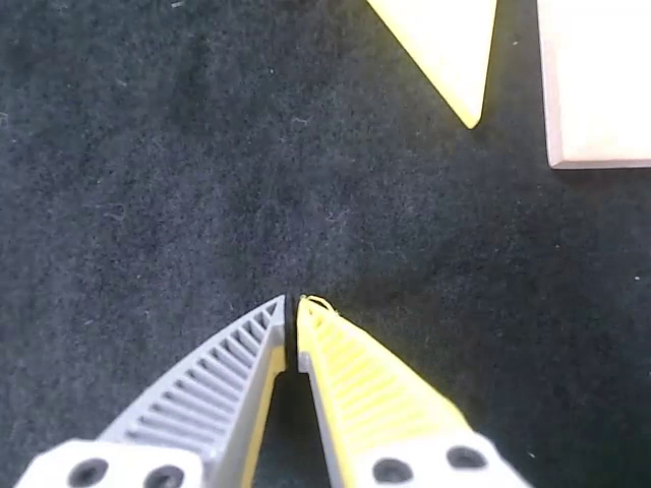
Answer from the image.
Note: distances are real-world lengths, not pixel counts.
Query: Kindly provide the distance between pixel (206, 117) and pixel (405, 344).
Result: The vector from pixel (206, 117) to pixel (405, 344) has a length of 8.6 cm.
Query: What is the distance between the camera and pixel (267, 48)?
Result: The camera sees pixel (267, 48) at a depth of 13.5 cm.
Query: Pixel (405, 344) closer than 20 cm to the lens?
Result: yes
